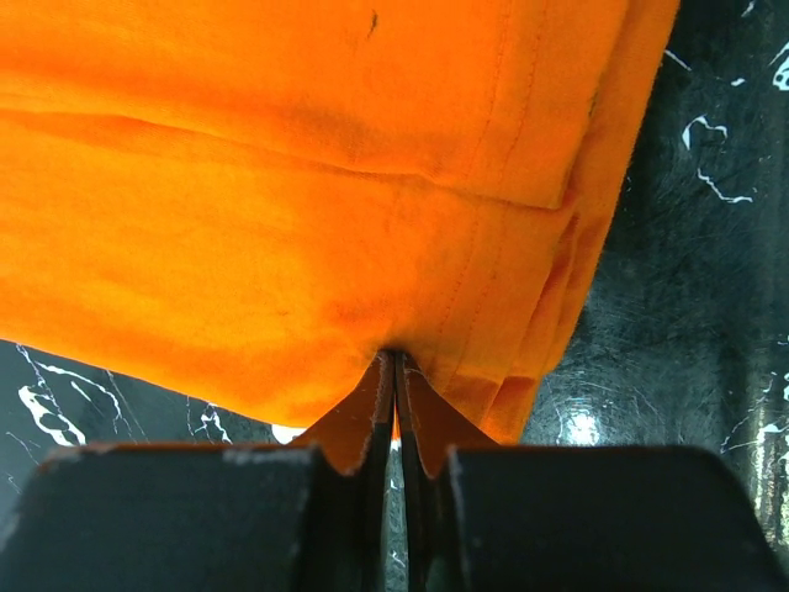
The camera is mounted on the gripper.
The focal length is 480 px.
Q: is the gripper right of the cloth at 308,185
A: Yes.
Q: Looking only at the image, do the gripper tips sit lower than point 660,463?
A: No.
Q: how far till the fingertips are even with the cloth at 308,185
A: Around 1.0 in.
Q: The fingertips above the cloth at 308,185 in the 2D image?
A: No.
